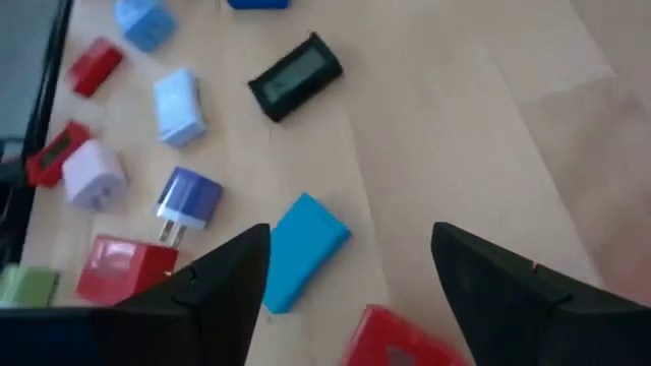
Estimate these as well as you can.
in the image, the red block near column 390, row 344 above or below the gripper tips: Below
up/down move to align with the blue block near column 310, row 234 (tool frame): Down: 37 millimetres
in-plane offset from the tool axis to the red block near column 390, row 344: Right: 18 millimetres, down: 62 millimetres
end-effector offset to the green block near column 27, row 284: Left: 240 millimetres, down: 108 millimetres, forward: 113 millimetres
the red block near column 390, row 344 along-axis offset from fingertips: 15 millimetres
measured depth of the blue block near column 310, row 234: 186 millimetres
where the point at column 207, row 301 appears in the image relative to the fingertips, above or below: Below
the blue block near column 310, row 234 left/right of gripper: Left
